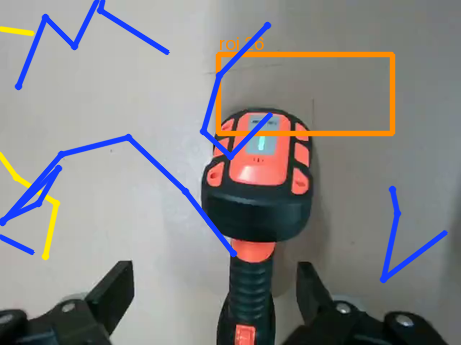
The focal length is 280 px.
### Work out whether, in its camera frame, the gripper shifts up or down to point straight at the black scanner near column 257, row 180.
up

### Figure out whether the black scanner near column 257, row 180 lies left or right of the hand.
right

